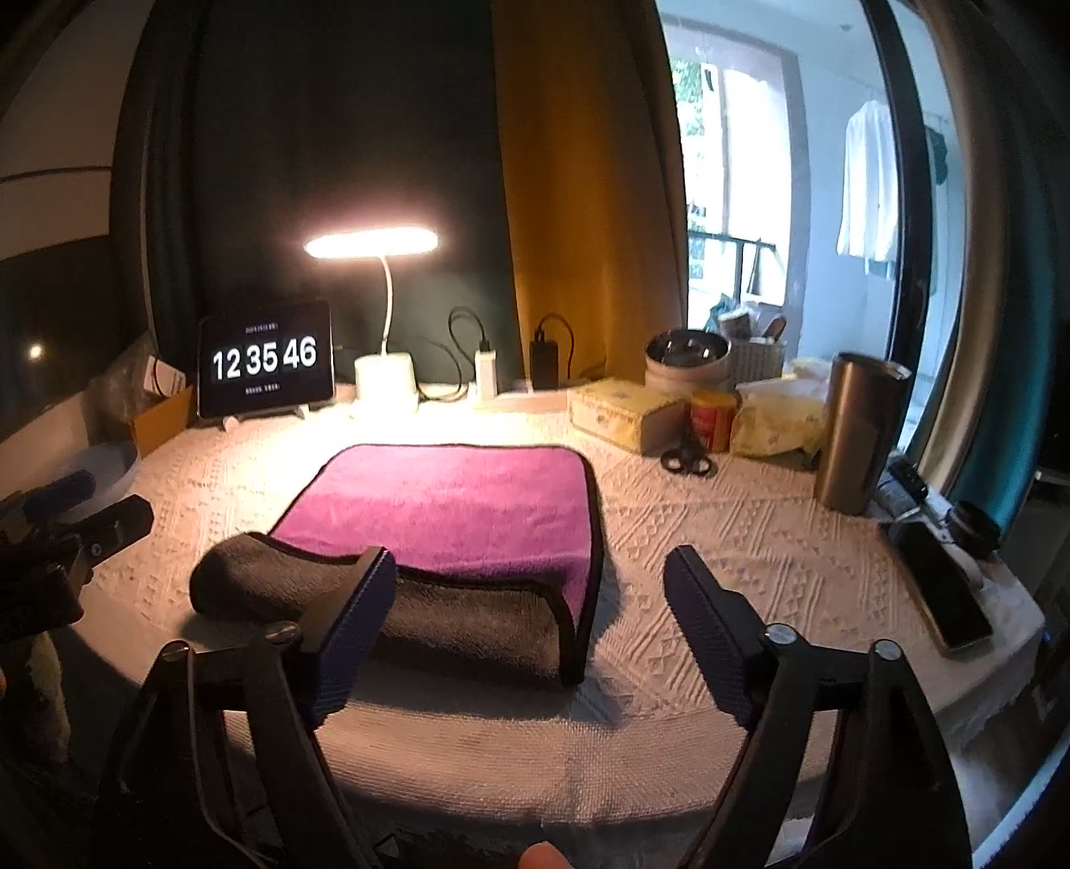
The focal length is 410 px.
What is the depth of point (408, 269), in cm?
56.4
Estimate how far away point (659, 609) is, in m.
0.255
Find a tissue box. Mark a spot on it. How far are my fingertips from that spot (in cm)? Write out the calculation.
Where the fingertips would meet: at (534, 550), depth: about 12.9 cm
Tissue box: at (636, 418), depth: about 44.2 cm
Ahead = object depth - fingertip depth = 44.2 - 12.9 = 31.3 cm
Right of the fingertips: about 11.5 cm
Down from the fingertips: about -5.7 cm
Straight-line distance = sqrt(ahead^2 + right^2 + down^2) = sqrt(31.3^2 + 11.5^2 + (-5.7)^2) = 33.8 cm
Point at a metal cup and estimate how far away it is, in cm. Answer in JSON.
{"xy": [867, 390], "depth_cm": 27.6}
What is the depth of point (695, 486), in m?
0.392
